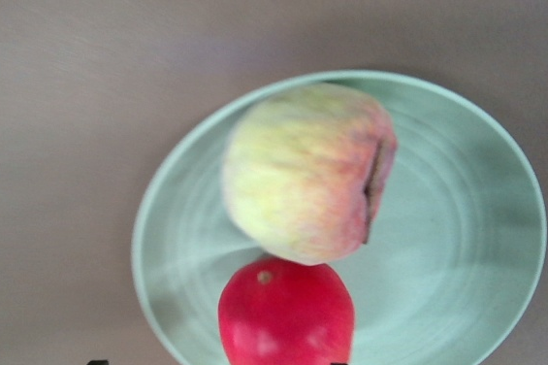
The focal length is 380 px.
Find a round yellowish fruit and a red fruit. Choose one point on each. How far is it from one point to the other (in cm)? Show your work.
Round yellowish fruit: at (308, 157), depth ~ 13.3 cm
Red fruit: at (287, 313), depth ~ 16.6 cm
Difference across the image ~ 6.2 cm
Depth difference = 16.6 - 13.3 = 3.3 cm
Total distance = sqrt(difference across the image**2 + depth difference**2) = sqrt(6.2**2 + 3.3**2) = 7.0 cm
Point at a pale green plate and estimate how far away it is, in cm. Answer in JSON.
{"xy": [442, 279], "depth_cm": 22.9}
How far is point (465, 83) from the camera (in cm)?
18.6
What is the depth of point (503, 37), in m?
0.176
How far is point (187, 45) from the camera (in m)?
0.188
